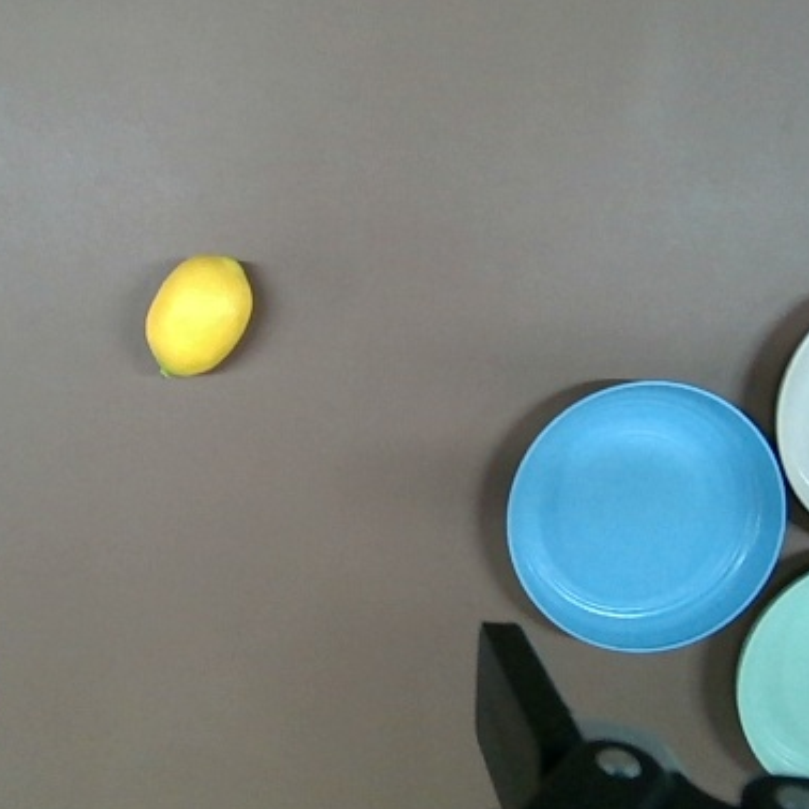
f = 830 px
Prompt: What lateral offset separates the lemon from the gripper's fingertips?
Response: 4 cm left

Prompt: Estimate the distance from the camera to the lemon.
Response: 53 cm

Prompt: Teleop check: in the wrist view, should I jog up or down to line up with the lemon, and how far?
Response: 6 cm up

